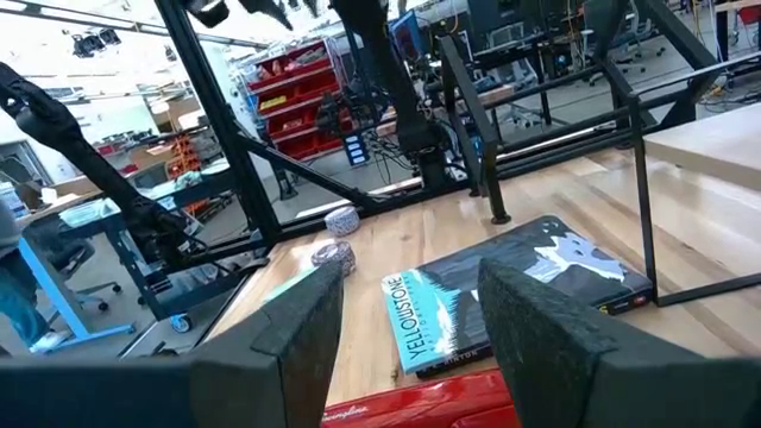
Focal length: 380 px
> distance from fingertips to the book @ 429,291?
304 millimeters
